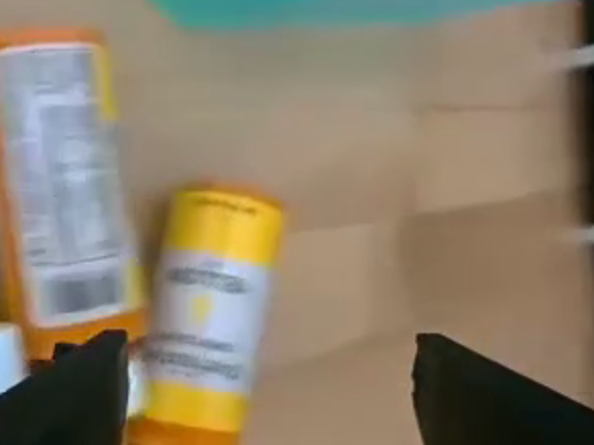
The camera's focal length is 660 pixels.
<question>Which is nearer to us in this shot, the point at (165,350) or the point at (188,82)?</question>
<answer>The point at (165,350).</answer>
<question>How far away does the point at (285,242) sit from the point where this was shot?</question>
<answer>246 mm.</answer>
<question>Which sits further from the lens, the point at (121,15) or the point at (98,220)?</question>
<answer>The point at (121,15).</answer>
